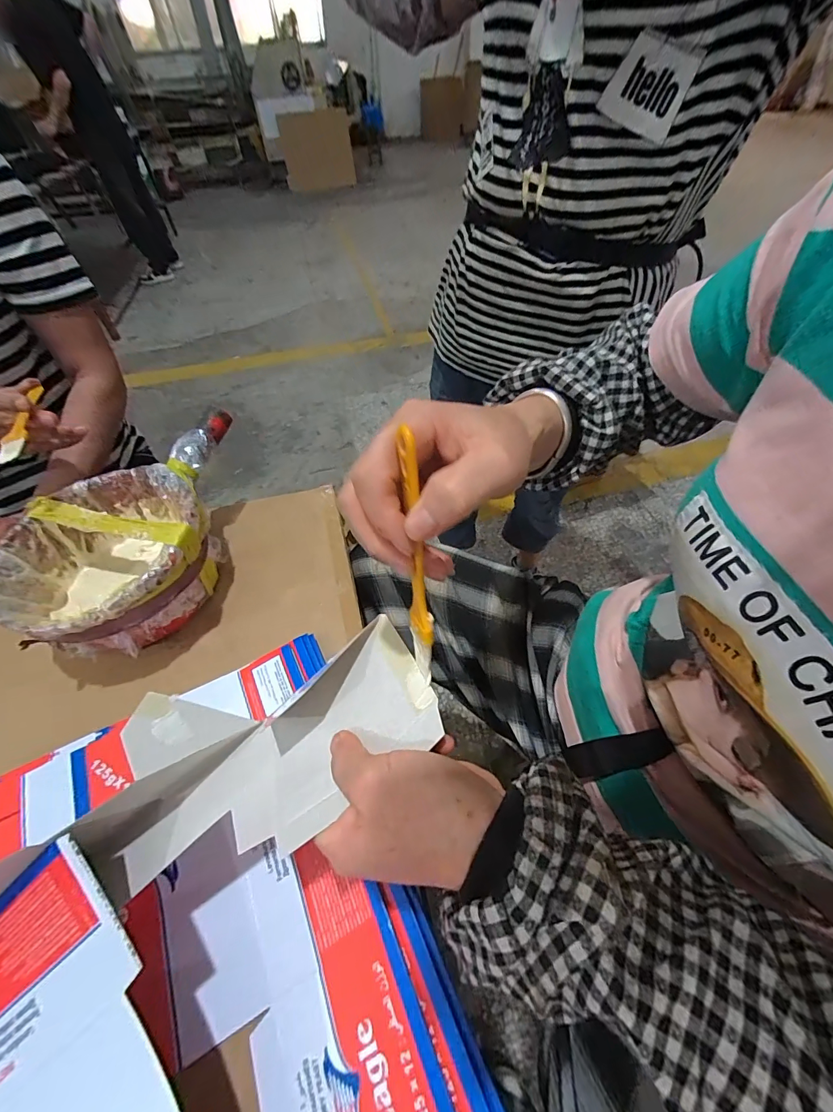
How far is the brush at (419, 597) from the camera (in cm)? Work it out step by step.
Edges: (409, 428), (423, 708)
Real span across the line of sight: about 14.0 cm
Span in the image = sqrt((423 - 409)^2 + (708 - 428)^2) = 280 px
Focal length: about 400 px
Depth = focal length * real span / span in the image = 400 * 14.0 / 280 = 20.0 cm
